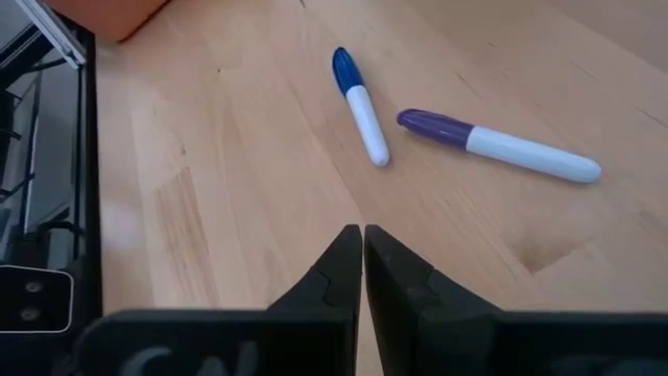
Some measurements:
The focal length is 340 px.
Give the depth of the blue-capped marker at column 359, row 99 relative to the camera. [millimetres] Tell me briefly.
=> The camera is separated from the blue-capped marker at column 359, row 99 by 192mm.
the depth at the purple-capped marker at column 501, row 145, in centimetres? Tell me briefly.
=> Measured from the camera, the purple-capped marker at column 501, row 145 is 14.7cm away.
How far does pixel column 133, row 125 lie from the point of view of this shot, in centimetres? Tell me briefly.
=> The distance between the lens and pixel column 133, row 125 is 30.4cm.
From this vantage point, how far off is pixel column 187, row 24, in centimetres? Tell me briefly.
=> The estimated depth of pixel column 187, row 24 from the camera is 33.6cm.
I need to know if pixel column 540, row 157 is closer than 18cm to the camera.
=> yep
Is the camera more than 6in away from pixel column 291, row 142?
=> yep
